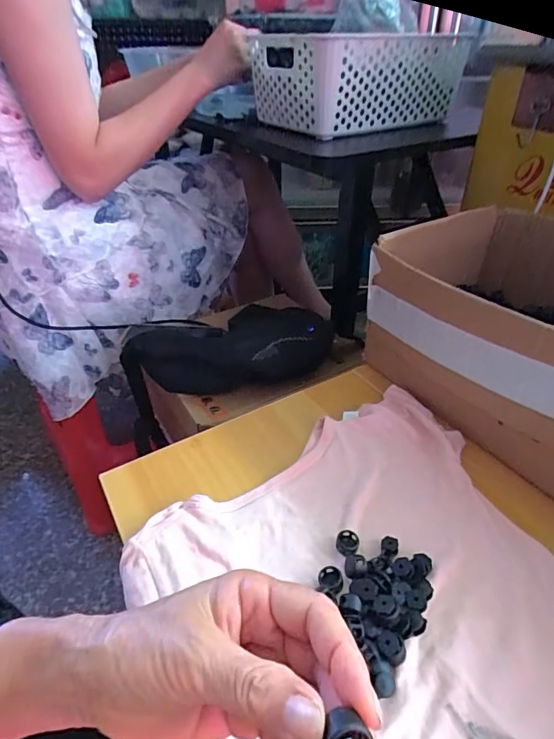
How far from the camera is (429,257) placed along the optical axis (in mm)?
516

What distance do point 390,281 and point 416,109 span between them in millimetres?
392

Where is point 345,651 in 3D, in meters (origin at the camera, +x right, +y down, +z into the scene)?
(0.026, 0.107, 0.167)

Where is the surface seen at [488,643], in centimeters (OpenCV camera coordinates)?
(13.8, 17.8, 28.6)

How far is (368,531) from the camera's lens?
1.142ft

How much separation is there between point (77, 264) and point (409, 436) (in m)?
0.536

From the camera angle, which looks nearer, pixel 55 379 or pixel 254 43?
pixel 254 43

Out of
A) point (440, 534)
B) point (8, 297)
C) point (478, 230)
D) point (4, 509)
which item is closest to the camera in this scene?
point (440, 534)

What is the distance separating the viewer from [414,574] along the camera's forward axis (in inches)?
12.25

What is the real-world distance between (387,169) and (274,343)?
289 millimetres

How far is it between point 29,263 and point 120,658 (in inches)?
23.62

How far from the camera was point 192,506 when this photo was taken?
36.2cm

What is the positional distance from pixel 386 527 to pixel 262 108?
0.617m

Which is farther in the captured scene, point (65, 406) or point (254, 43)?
point (65, 406)

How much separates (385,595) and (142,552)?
18.3 cm

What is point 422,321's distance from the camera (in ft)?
1.351

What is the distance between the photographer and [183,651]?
0.181 meters

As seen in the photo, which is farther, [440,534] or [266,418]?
[266,418]

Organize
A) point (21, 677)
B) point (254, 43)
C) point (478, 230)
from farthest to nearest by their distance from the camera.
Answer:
point (254, 43) → point (478, 230) → point (21, 677)

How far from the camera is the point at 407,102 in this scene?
0.652 m

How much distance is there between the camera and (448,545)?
336 mm

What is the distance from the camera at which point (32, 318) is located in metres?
0.677

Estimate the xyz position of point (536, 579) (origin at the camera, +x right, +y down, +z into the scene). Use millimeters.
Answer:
(186, 151, 316)
